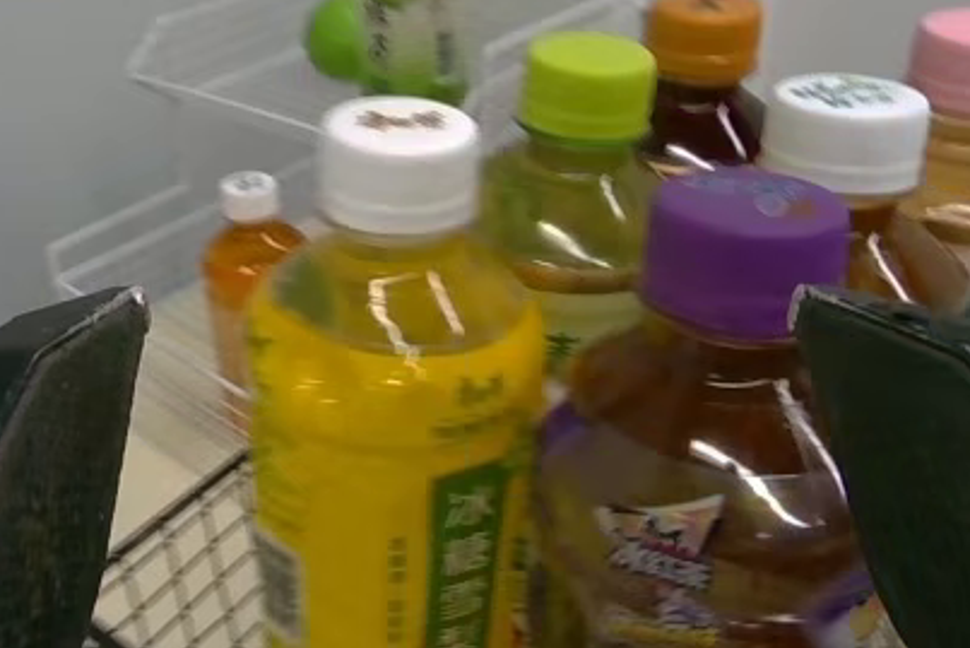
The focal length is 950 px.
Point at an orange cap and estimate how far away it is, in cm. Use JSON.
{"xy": [701, 30], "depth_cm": 24.7}
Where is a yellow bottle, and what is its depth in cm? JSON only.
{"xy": [395, 338], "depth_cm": 17.2}
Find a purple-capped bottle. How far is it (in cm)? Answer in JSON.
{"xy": [701, 598], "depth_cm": 15.1}
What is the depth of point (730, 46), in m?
0.25
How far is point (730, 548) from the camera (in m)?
0.15
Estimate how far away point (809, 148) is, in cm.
17.0
